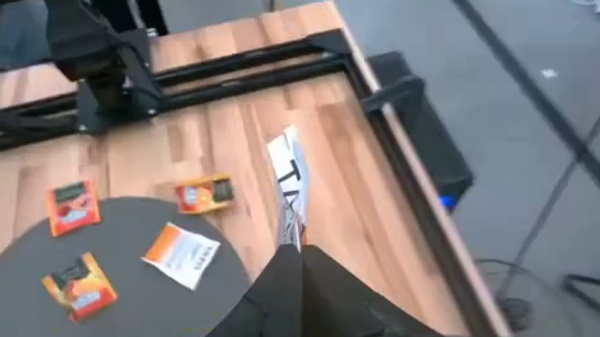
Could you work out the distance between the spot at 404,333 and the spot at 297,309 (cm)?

About 1.8 centimeters apart.

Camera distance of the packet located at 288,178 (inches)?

The packet located at 288,178 sits about 4.6 inches away.

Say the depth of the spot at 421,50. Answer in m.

Roughly 1.908 meters.

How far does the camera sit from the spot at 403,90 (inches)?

Roughly 24.2 inches.

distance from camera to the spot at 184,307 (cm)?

Roughly 46.8 centimeters from the viewpoint.

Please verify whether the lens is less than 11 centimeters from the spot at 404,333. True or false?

true

